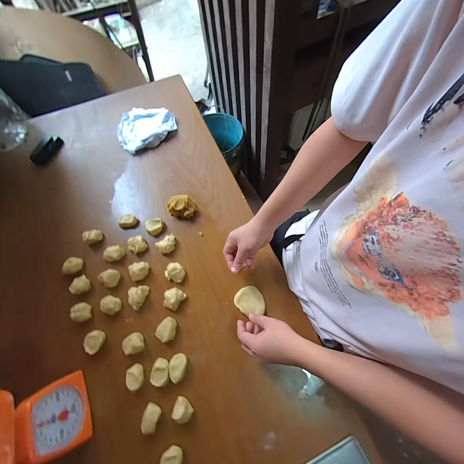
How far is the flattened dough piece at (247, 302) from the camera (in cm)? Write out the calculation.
Edges: (233, 301), (265, 301)
Physical size ≈ 7.3 cm
Apparent size = 265 - 233 = 32 px
Focal length ≈ 220 px
Distance = focal length × physical size / apparent size = 220 × 7.3 / 32 = 50.2 cm
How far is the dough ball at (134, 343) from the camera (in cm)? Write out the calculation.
Edges: (133, 332), (133, 355)
Physical size ≈ 4.9 cm
Apparent size = 355 - 332 = 23 px
Distance = focal length × physical size / apparent size = 220 × 4.9 / 23 = 46.9 cm
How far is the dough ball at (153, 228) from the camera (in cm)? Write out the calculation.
Edges: (145, 227), (165, 227)
Physical size ≈ 5.2 cm
Apparent size = 165 - 145 = 20 px
Distance = focal length × physical size / apparent size = 220 × 5.2 / 20 = 57.2 cm
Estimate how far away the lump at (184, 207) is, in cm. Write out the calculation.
Edges: (166, 207), (197, 207)
Physical size ≈ 8.3 cm
Apparent size = 197 - 166 = 31 px
Distance = focal length × physical size / apparent size = 220 × 8.3 / 31 = 58.9 cm
